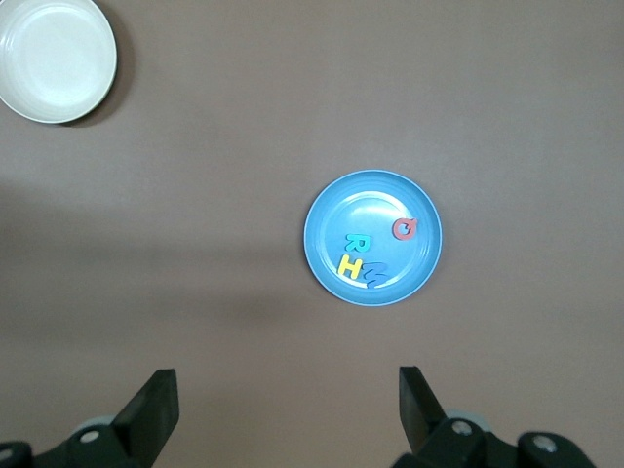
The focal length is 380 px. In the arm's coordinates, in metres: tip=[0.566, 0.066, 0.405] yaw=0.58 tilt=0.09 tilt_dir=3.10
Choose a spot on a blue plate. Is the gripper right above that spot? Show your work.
Blue plate: pixel (373, 228)
Going straight down, the gripper lands at: (324, 258)
Offset right in the image ≈ 0.074 m
Offset up in the image ≈ 0.042 m
Image right, in the arm's axes = (cos(yaw), sin(yaw)) = (cos(0.58), sin(0.58)) = (0.836, 0.548)
Image up, in the arm's axes = (-sin(yaw), cos(yaw)) = (-0.548, 0.836)
Move = offset right × image right + offset up × image up = 0.074 × (0.836, 0.548) + 0.042 × (-0.548, 0.836) = (0.039, 0.076) m
Goal = tip + move = (0.566, 0.066) + (0.039, 0.076) = (0.605, 0.142) m
Distance to move = √(0.039² + 0.076²) = 0.085 m
Lined up (within 0.02 m)? 0.085 ≥ 0.02, so no
